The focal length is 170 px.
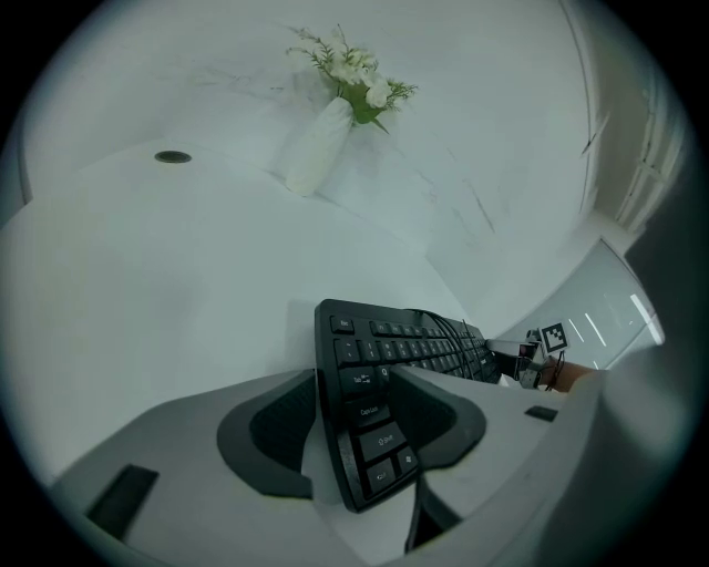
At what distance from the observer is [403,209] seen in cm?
49.0

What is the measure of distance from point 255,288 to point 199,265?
63 mm

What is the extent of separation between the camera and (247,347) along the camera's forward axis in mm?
117

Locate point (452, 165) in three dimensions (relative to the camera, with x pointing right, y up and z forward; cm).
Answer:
(29.4, 35.7, 40.3)

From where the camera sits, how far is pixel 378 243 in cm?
42.4

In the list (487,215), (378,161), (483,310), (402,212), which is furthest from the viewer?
(483,310)

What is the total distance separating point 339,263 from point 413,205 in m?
0.368

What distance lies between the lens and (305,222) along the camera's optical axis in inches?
11.30

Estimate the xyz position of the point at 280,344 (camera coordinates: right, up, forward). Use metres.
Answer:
(-0.066, -0.055, 0.136)

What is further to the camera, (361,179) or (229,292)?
(361,179)

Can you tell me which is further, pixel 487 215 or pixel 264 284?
pixel 487 215

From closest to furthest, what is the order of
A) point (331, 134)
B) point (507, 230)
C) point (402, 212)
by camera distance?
point (331, 134)
point (402, 212)
point (507, 230)

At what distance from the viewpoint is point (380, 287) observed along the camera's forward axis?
300 millimetres

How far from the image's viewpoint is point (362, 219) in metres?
0.477

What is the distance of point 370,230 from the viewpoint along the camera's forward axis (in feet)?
1.481

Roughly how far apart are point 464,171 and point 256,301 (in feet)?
2.122

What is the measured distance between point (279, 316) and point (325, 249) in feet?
0.492

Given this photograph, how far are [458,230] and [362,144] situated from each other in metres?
0.508

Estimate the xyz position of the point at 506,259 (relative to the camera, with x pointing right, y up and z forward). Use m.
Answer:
(1.050, 0.163, 0.922)

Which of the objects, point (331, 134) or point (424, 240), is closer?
point (331, 134)

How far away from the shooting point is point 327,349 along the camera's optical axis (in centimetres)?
11.3

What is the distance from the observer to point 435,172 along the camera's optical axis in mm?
414

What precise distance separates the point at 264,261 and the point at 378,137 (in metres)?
0.386
